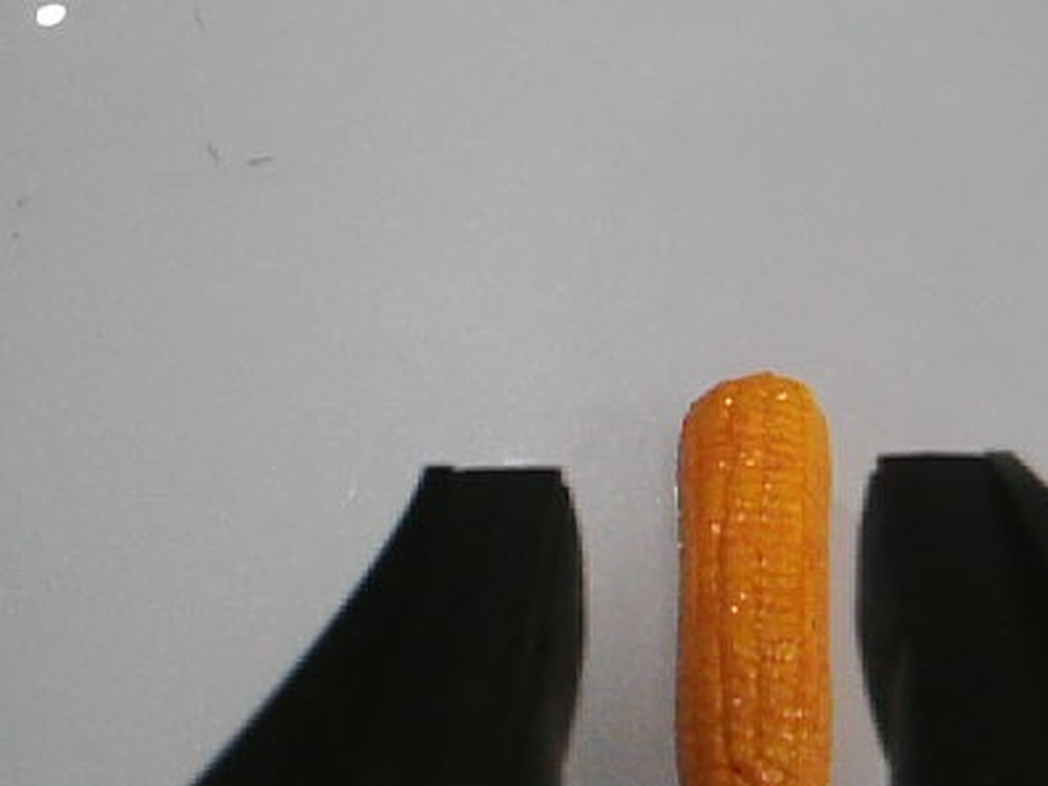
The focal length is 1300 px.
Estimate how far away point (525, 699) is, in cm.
8.7
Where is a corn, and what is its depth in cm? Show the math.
Pixel: (755, 702)
Endpoints: (681, 620), (827, 620)
Size in pixels = 827 − 681 = 146 px
Actual size ≈ 3.7 cm
Distance = focal length × actual size / size in pixels = 1300 × 3.7 / 146 = 32.9 cm
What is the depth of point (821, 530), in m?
0.350
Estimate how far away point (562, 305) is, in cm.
45.7
